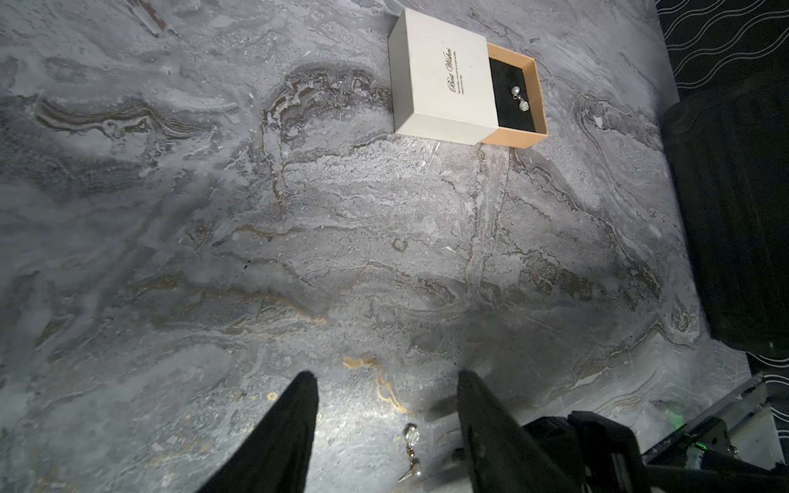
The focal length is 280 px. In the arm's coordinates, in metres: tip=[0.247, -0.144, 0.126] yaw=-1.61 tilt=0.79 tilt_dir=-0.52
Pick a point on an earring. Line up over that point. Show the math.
Earring: pixel (516, 89)
Where the gripper would land: (319, 341)
Gap right in the picture ≈ 0.189 m
Gap up in the picture ≈ 0.232 m
Picture right, in the arm's axes = (cos(yaw), sin(yaw)) = (cos(-1.61), sin(-1.61)) = (-0.039, -0.999)
Picture up, in the arm's axes = (-sin(yaw), cos(yaw)) = (0.999, -0.039)
Move = gap right × picture right + gap up × picture up = 0.189 × (-0.039, -0.999) + 0.232 × (0.999, -0.039) = (0.224, -0.198) m
Goal = tip + move = (0.247, -0.144) + (0.224, -0.198) = (0.471, -0.342) m
Distance to move = √(0.224² + (-0.198)²) = 0.299 m
Lined up to begin with (within 0.02 m)? 0.299 ≥ 0.02, so no
